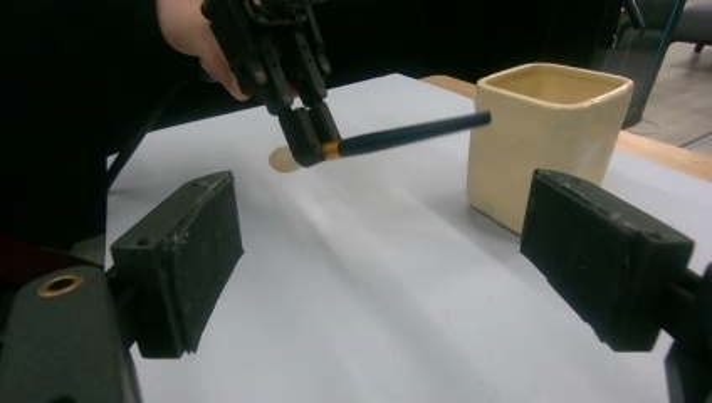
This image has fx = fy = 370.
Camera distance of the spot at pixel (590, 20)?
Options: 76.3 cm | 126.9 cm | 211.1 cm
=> 126.9 cm
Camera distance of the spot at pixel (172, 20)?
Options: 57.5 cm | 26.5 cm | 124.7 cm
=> 26.5 cm
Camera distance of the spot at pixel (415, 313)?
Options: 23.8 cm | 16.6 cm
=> 23.8 cm
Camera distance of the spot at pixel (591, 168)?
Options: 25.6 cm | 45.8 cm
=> 25.6 cm
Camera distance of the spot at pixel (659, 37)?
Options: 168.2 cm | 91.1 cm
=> 168.2 cm
